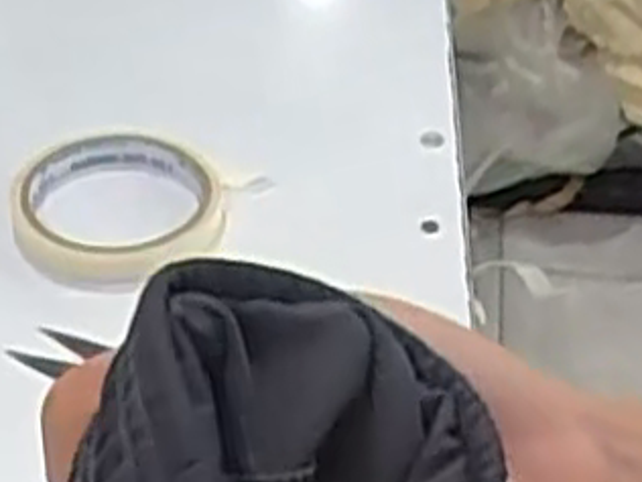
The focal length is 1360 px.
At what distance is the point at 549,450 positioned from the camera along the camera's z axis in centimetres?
30.1

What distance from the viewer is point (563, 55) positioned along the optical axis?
1.75 meters

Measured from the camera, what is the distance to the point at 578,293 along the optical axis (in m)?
1.67

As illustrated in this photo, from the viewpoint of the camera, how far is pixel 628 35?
169.8 centimetres

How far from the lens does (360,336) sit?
0.858ft

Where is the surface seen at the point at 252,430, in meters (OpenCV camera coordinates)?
(-0.012, 0.034, 0.247)

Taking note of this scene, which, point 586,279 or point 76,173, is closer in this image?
point 76,173

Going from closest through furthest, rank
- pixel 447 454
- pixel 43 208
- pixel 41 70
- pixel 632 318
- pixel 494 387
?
pixel 447 454, pixel 494 387, pixel 43 208, pixel 41 70, pixel 632 318

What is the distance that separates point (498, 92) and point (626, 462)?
1.48 metres

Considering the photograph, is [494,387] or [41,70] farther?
[41,70]

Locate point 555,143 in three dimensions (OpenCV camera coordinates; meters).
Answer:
(0.303, -0.126, 1.745)

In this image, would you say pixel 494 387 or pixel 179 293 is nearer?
pixel 179 293

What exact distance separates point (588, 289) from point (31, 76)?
0.74 meters

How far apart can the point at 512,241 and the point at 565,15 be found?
326 mm

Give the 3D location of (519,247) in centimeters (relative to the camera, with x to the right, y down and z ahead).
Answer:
(25.8, 0.8, 176.1)

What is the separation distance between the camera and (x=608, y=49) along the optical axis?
1.74m

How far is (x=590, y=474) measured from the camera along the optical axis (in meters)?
0.30

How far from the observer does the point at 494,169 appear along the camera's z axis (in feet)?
5.78

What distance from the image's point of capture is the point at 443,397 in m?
0.27

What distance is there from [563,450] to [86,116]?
4.051 ft

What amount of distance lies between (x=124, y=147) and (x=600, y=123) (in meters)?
1.21

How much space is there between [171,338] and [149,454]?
0.072 feet

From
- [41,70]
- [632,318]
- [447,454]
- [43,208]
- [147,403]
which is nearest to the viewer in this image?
[147,403]
